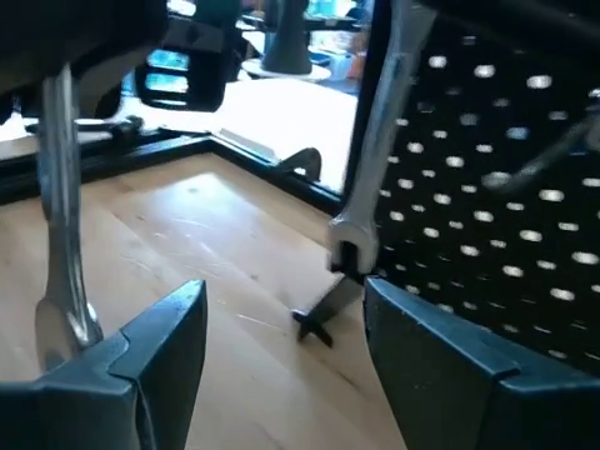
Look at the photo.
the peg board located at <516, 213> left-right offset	13.7 centimeters right
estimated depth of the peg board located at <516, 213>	22.2 centimeters
